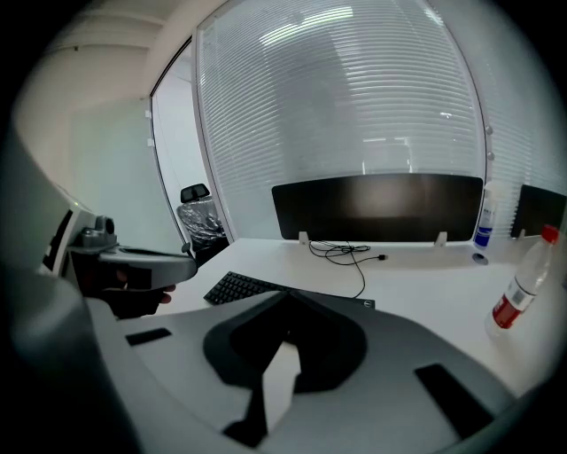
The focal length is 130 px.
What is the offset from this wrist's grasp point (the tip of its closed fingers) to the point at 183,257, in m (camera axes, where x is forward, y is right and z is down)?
(0.021, -0.108, -0.017)

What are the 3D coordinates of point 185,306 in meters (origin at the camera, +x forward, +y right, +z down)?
(0.332, -0.323, 0.260)

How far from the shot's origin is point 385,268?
1.086 ft

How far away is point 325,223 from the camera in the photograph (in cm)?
48.6

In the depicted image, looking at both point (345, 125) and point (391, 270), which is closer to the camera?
point (391, 270)

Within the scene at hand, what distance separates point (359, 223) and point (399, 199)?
15.2 cm

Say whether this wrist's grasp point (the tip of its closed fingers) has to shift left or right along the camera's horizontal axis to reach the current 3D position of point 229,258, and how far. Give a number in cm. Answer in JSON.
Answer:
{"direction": "left", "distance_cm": 24.5}

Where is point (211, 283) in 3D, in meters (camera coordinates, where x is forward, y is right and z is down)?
(0.426, -0.270, 0.209)

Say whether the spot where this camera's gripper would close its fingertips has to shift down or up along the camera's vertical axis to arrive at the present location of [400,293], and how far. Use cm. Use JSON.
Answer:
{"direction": "down", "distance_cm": 11.1}

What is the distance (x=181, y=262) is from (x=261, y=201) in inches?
20.70

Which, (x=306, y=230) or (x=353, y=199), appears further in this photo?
(x=306, y=230)

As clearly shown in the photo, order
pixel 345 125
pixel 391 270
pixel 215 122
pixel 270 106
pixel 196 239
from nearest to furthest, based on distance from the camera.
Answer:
pixel 391 270 < pixel 345 125 < pixel 270 106 < pixel 215 122 < pixel 196 239

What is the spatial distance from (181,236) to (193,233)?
14.3 cm

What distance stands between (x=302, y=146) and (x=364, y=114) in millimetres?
241

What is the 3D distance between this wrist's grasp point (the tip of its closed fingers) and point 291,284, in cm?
28.9

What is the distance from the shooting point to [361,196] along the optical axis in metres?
0.393

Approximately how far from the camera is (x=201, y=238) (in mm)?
1406

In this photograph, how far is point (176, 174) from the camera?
1.285 meters

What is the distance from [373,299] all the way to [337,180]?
0.352m

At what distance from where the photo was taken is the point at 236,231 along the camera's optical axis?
2.604 feet

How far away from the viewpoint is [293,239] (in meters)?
0.579

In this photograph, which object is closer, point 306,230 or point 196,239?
point 306,230

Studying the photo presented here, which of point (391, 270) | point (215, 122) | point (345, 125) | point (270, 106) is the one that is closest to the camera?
point (391, 270)

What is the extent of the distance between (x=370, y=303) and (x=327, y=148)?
0.473m

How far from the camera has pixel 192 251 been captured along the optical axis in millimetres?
1367

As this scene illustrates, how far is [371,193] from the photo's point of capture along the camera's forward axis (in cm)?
37.5

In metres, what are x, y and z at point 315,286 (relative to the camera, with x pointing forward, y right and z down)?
(0.343, 0.081, 0.168)
